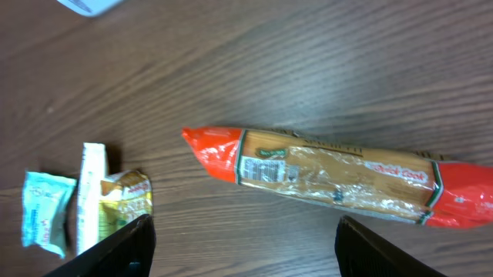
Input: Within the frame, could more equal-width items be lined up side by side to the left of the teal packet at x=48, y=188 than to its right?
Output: No
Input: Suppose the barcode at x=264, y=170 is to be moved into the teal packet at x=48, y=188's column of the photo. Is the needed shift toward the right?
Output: No
